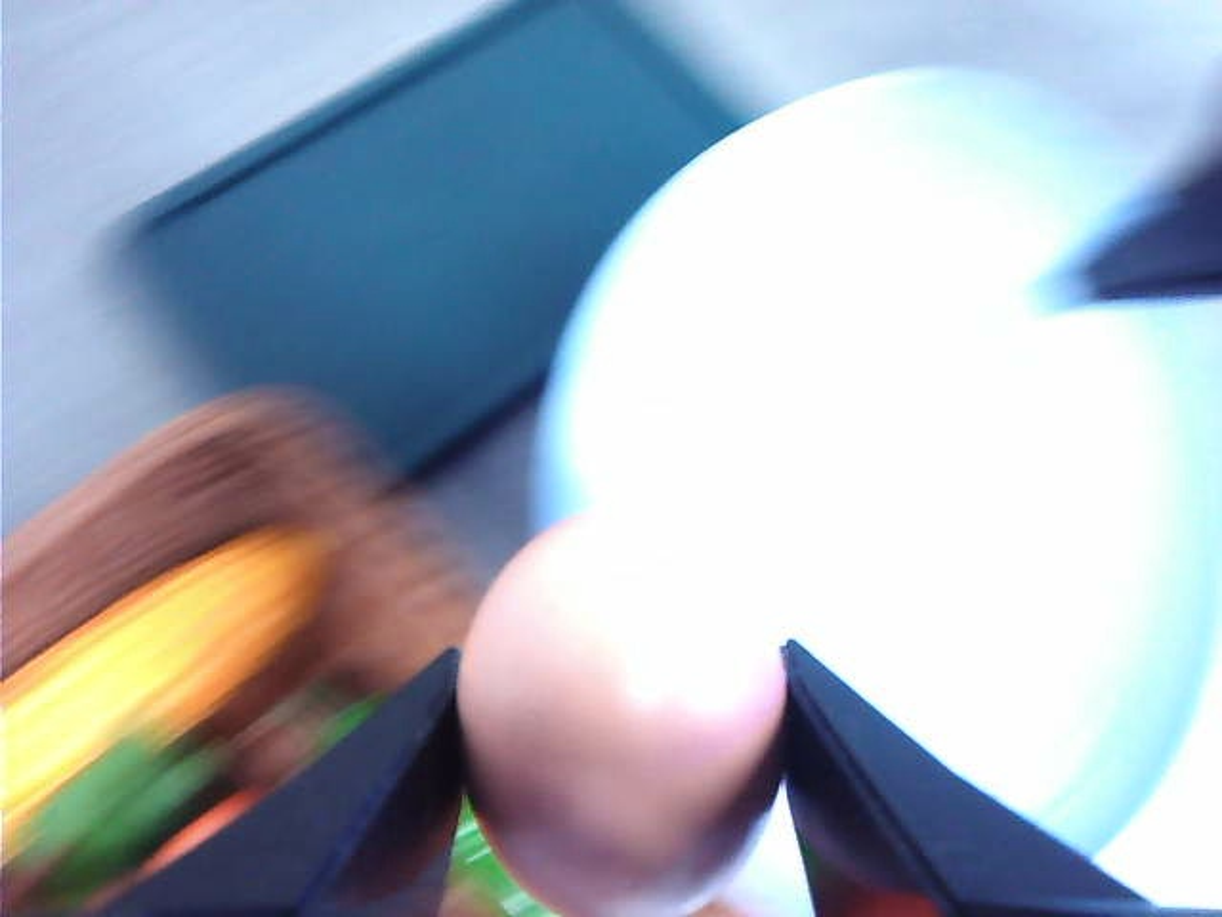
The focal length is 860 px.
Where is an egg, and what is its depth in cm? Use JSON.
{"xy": [621, 702], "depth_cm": 8.7}
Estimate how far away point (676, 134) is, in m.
0.419
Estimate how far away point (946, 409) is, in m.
0.225
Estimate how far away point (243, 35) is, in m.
0.410
